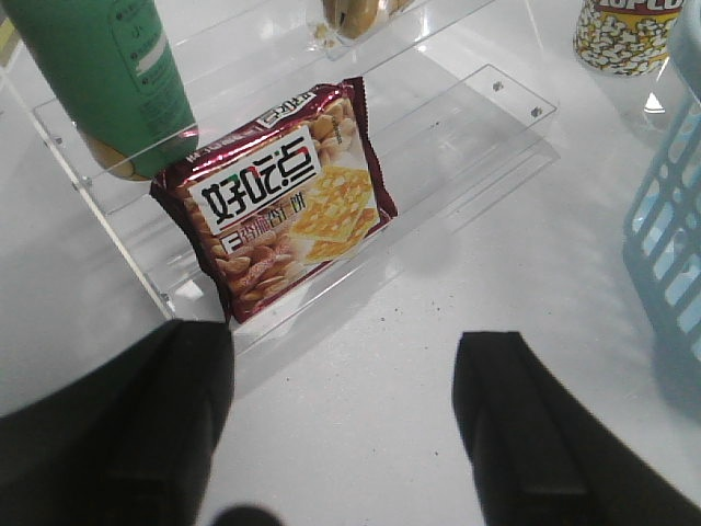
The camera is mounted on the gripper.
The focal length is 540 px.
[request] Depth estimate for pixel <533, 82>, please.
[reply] The depth is 519 mm.
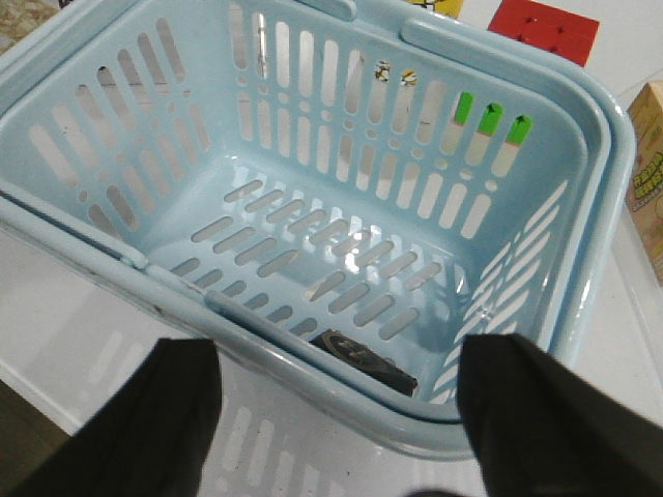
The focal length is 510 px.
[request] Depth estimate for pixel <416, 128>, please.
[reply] The depth is 355 mm.
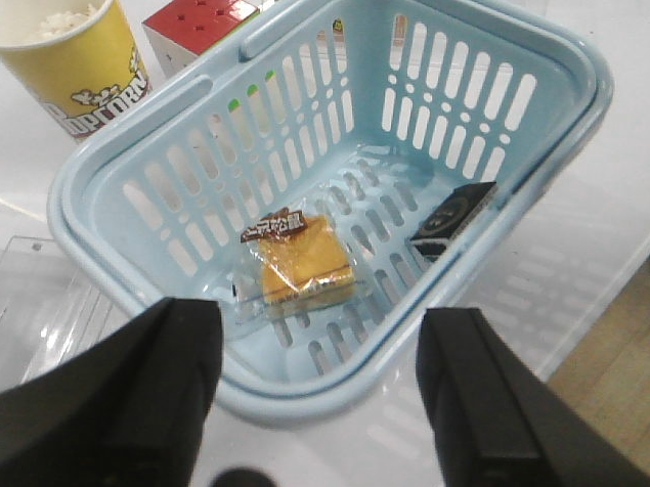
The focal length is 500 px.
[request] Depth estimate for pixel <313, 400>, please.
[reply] The depth is 223 mm.
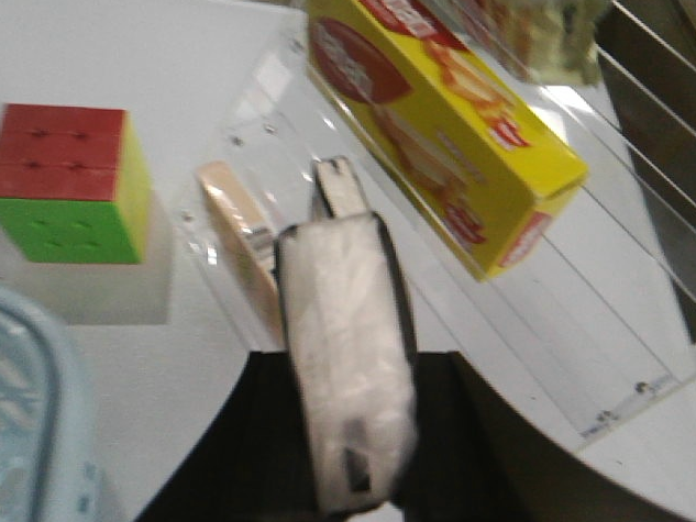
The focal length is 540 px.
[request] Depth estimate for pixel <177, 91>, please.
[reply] The depth is 561 mm.
